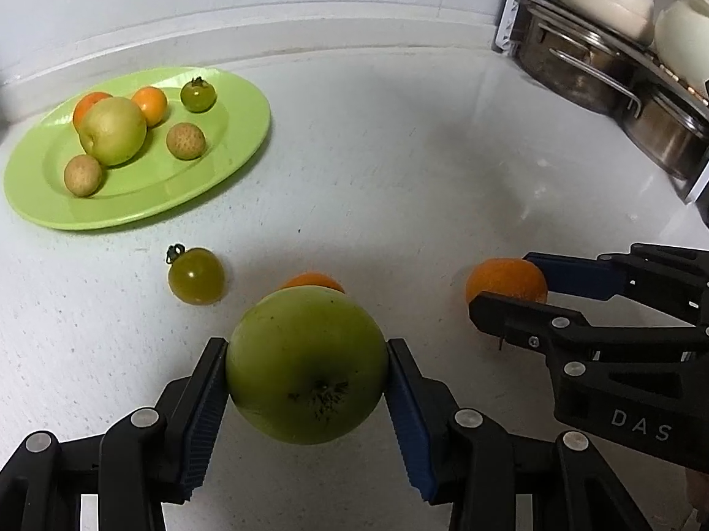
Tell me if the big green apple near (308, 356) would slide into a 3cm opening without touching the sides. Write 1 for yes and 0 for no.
0
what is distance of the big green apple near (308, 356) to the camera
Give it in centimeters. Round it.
The camera is 9cm from the big green apple near (308, 356).
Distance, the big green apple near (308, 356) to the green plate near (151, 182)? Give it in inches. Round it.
They're about 8in apart.
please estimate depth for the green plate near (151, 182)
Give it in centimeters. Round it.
The camera is 24cm from the green plate near (151, 182).
